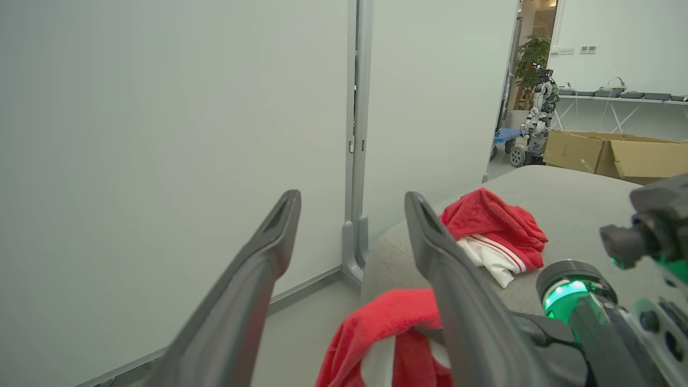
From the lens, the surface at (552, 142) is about 186.7 centimetres away.
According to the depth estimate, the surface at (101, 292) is 47.6 centimetres from the camera.
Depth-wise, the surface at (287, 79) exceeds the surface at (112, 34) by 21.5 centimetres.
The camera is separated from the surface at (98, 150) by 42.4 centimetres.
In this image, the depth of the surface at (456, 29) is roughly 95.5 centimetres.
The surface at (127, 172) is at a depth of 45.9 centimetres.
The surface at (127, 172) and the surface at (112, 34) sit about 22.8 centimetres from each other.
